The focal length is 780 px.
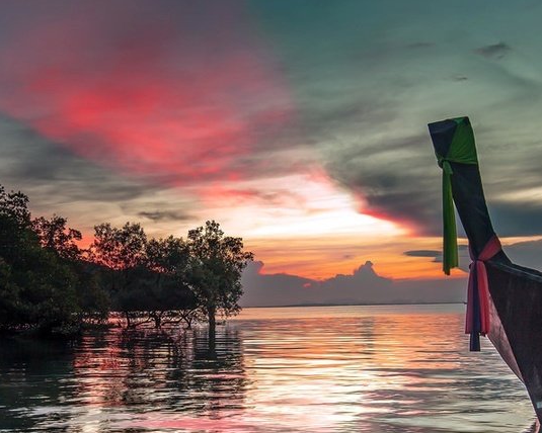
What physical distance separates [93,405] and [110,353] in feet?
79.4

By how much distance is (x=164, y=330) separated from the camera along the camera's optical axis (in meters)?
78.2

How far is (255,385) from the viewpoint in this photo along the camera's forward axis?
2420 cm

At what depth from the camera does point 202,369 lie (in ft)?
103

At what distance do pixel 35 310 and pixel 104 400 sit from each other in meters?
37.0

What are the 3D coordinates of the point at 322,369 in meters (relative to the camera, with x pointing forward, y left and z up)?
(30.57, -2.01, -6.13)

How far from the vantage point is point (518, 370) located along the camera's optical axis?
16.8 metres

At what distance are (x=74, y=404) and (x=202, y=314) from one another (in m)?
58.1

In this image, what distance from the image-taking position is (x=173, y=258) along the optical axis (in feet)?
255

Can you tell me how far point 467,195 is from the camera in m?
15.5

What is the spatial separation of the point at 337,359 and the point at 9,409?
2051cm

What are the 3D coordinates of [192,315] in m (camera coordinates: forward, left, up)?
(75.40, 7.74, -9.81)

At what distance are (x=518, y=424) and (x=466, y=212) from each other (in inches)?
190

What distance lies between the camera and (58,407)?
18.8 m

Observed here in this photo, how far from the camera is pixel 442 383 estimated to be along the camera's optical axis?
25.2 meters

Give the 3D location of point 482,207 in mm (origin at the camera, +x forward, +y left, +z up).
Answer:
(15623, -4093, 117)

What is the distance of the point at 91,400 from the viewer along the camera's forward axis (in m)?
20.4
